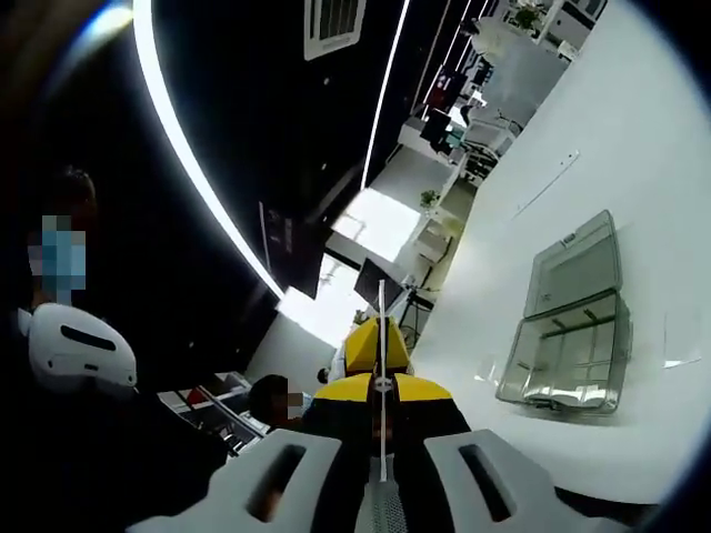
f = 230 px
Seen from the camera, which is farther off, pixel (558, 192) or pixel (567, 321)?
[A] pixel (567, 321) [B] pixel (558, 192)
-> [B]
What's the camera depth reading for pixel (421, 213)?
[A] 10.75 m [B] 5.44 m
-> [B]
Please compute the straight-line distance between pixel (567, 321) and pixel (491, 424).
[A] 0.51 m [B] 0.18 m [C] 0.11 m [D] 0.30 m
-> [B]
How far into the scene is pixel (499, 141), counting from the camera?
[A] 3.78 m [B] 1.31 m [C] 1.87 m [D] 2.66 m
-> [C]
Taking depth into account, what's the distance between pixel (499, 141) and pixel (421, 213)?
[A] 3.57 m [B] 5.04 m
-> [A]
Nearer to camera: pixel (259, 312), or pixel (491, 424)?
[A] pixel (259, 312) [B] pixel (491, 424)
-> [B]
